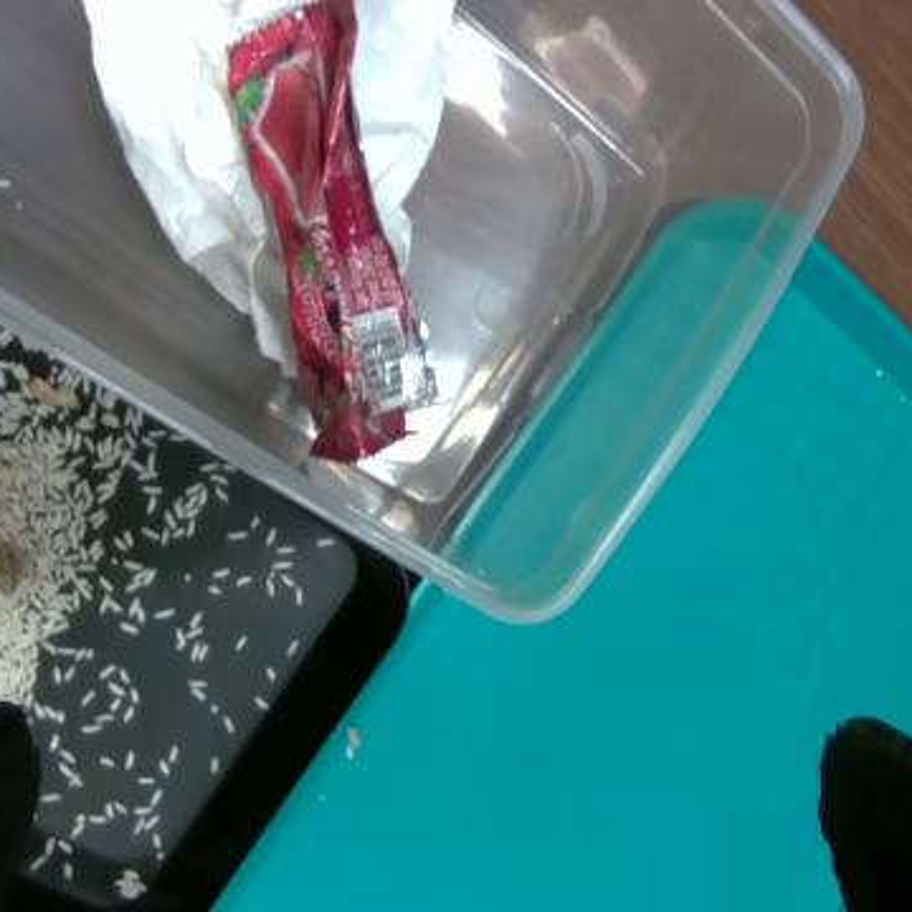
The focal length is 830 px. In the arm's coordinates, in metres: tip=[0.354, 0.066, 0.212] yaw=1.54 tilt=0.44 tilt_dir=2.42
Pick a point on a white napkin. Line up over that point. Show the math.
White napkin: pixel (163, 39)
Spot straight below the gripper: (261, 482)
Offset right in the image ~ -0.030 m
Offset up in the image ~ 0.137 m
Image right, in the arm's axes = (cos(yaw), sin(yaw)) = (cos(1.54), sin(1.54)) = (0.031, 1.000)
Image up, in the arm's axes = (-sin(yaw), cos(yaw)) = (-1.000, 0.031)
Move = offset right * image right + offset up * image up = -0.030 * (0.031, 1.000) + 0.137 * (-1.000, 0.031) = (-0.138, -0.026) m
New position = tip + move = (0.354, 0.066) + (-0.138, -0.026) = (0.216, 0.040) m
Length of the move = sqrt((-0.138)**2 + (-0.026)**2) = 0.140 m
Already lined up (within 0.02 m)? 0.140 >= 0.02, so no
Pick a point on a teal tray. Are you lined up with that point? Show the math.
Teal tray: pixel (849, 573)
Spot straight below the gripper: (261, 482)
Offset right in the image ~ 0.268 m
Offset up in the image ~ -0.052 m
Image right, in the arm's axes = (cos(yaw), sin(yaw)) = (cos(1.54), sin(1.54)) = (0.031, 1.000)
Image up, in the arm's axes = (-sin(yaw), cos(yaw)) = (-1.000, 0.031)
Move = offset right * image right + offset up * image up = 0.268 * (0.031, 1.000) + (-0.052) * (-1.000, 0.031) = (0.060, 0.266) m
New position = tip + move = (0.354, 0.066) + (0.060, 0.266) = (0.414, 0.332) m
Length of the move = sqrt(0.060**2 + 0.266**2) = 0.273 m
Lined up (within 0.02 m)? 0.273 >= 0.02, so no
